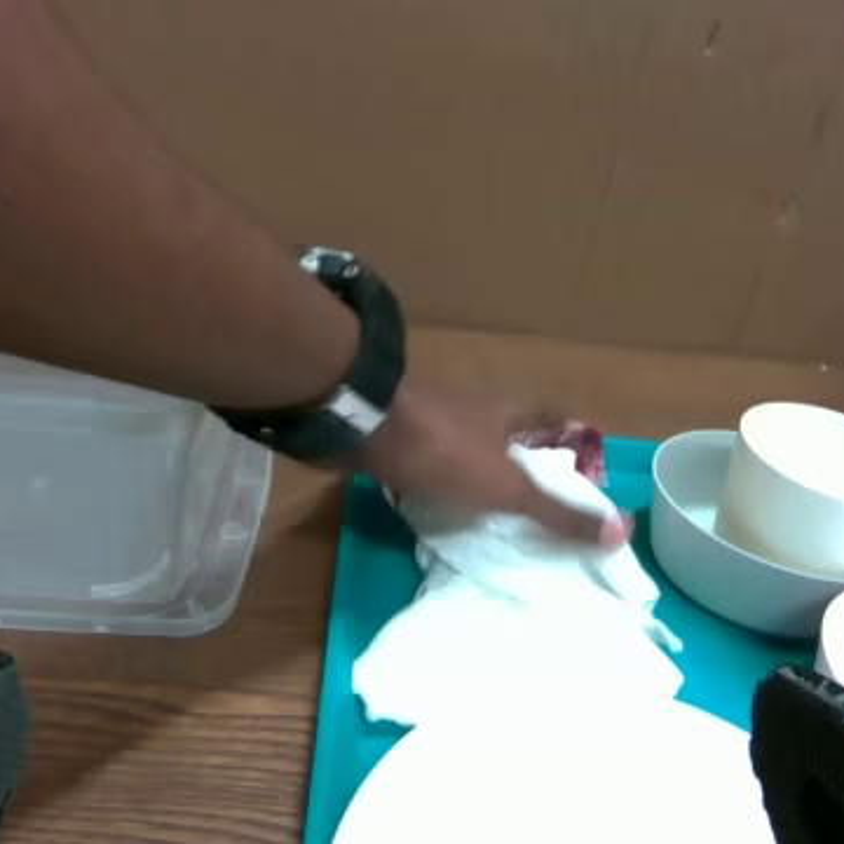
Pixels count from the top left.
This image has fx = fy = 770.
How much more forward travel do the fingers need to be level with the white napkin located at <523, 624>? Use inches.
6.9 in
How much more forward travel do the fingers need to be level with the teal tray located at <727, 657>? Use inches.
7.1 in
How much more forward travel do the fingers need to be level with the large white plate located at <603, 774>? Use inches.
4.5 in
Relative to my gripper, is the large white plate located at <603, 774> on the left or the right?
Right
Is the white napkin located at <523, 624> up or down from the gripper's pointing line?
Down
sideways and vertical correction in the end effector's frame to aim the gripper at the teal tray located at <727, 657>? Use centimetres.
14.5 cm to the right; 16.3 cm down
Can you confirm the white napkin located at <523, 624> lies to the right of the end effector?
Yes
